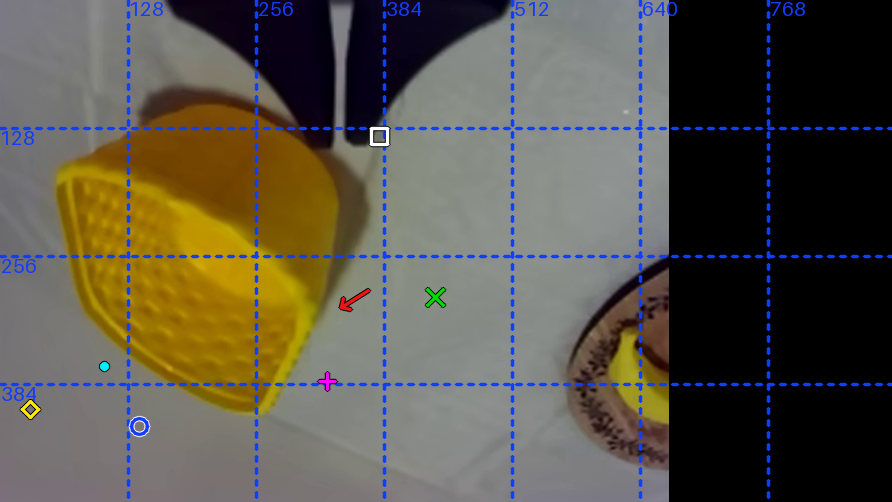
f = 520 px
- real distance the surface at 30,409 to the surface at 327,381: 39 cm.
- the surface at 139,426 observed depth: 58 cm.
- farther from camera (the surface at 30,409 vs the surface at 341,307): The surface at 30,409.
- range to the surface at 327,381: 51 cm.
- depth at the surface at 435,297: 38 cm.
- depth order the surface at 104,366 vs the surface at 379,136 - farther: The surface at 104,366.
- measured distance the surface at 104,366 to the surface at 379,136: 50 cm.
